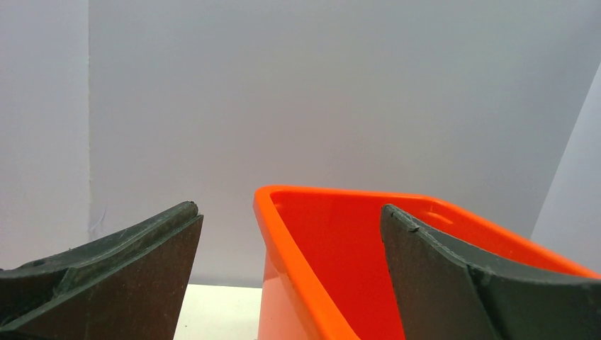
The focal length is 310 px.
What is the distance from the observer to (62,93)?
525mm

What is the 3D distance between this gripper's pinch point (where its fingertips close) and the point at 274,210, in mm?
167

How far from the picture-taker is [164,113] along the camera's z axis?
2.130 feet

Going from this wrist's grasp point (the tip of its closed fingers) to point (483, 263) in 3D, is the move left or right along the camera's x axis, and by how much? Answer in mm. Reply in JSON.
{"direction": "right", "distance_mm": 51}

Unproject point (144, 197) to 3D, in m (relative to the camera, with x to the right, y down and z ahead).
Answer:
(-0.350, 0.055, 0.693)

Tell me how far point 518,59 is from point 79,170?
103.2 cm

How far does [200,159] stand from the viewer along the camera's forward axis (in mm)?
689

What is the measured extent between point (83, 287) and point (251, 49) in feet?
2.104

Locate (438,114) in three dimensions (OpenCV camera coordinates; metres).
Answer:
(0.344, -0.147, 0.752)

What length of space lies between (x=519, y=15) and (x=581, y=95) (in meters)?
0.293

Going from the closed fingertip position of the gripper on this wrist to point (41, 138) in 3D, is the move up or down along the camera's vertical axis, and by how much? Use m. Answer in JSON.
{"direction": "up", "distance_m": 0.074}

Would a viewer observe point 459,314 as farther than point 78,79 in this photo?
No

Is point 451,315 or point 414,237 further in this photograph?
point 414,237

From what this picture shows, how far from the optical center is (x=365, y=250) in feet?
1.458

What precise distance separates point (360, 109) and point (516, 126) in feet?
1.433

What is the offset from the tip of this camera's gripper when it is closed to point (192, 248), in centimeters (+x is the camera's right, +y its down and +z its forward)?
(-4.4, 1.7, -1.0)

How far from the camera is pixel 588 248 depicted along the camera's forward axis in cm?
76.9

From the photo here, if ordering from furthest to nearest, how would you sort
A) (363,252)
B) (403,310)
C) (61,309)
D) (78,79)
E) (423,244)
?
1. (78,79)
2. (363,252)
3. (403,310)
4. (423,244)
5. (61,309)

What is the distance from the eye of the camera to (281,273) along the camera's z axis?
0.744 ft

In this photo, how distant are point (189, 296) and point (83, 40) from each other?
1.907 ft

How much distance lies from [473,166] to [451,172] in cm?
6.2

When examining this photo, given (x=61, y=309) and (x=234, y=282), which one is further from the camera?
(x=234, y=282)

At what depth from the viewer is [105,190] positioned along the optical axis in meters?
0.675

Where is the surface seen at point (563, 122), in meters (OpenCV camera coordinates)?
(0.717, -0.138, 0.819)

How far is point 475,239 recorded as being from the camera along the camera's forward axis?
393mm

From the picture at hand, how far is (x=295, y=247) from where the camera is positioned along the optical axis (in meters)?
0.243

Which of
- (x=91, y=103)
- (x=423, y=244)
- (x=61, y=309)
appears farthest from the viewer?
(x=91, y=103)
